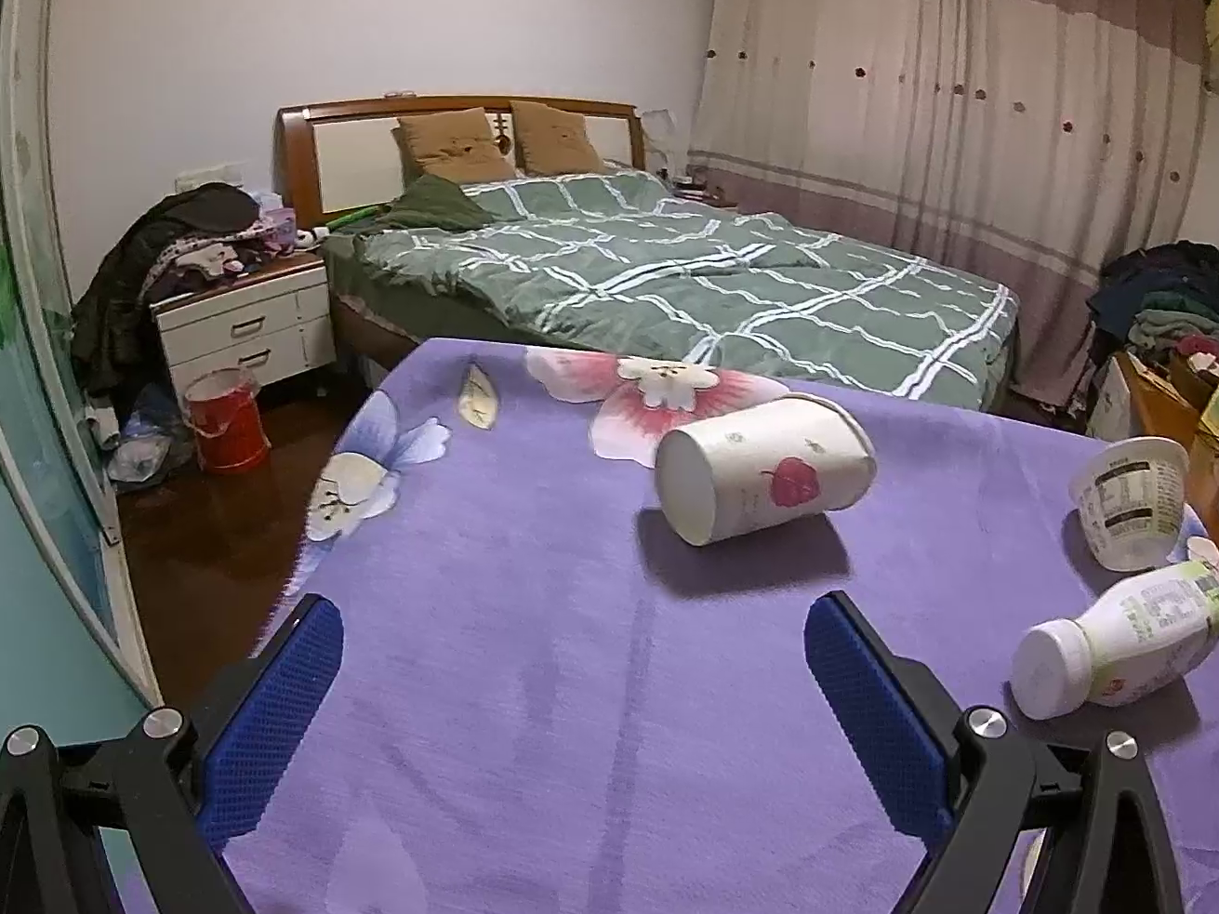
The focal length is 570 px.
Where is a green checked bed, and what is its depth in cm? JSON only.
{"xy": [665, 279], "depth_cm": 119.7}
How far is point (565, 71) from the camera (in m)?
2.362
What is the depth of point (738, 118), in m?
2.881
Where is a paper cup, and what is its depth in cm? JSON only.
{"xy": [762, 470], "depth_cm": 22.8}
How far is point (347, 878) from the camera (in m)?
0.120
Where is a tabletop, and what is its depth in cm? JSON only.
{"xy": [572, 762], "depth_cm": 16.2}
